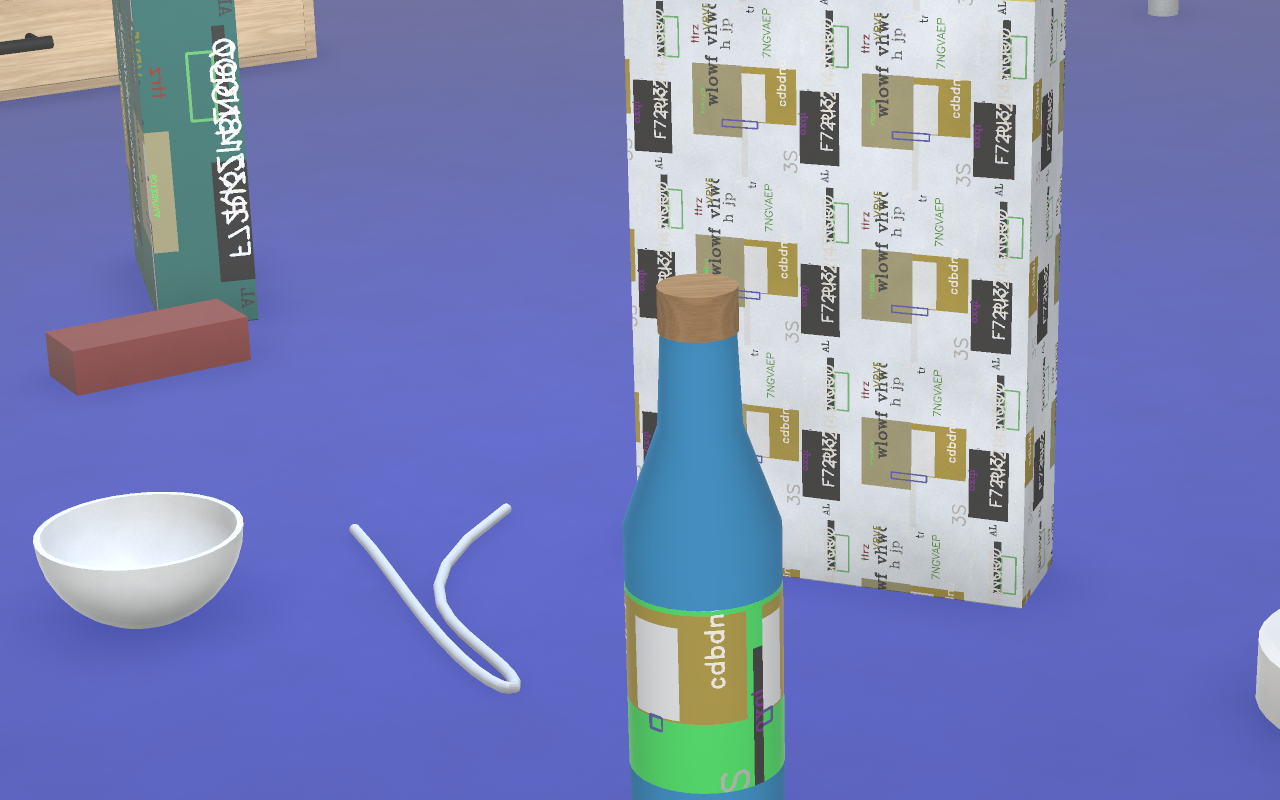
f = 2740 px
1. What distance is pixel (807, 496) from the camera at, in feet? A rough figure will do.
Somewhere near 4 feet.
2. depth check: the bowl near (139, 544) beyond the block near (147, 346)? (Y/N)
N
3. Checking: how far is pixel (218, 233) from my camera right now, in feet? A rough figure will do.
That's 6 feet.
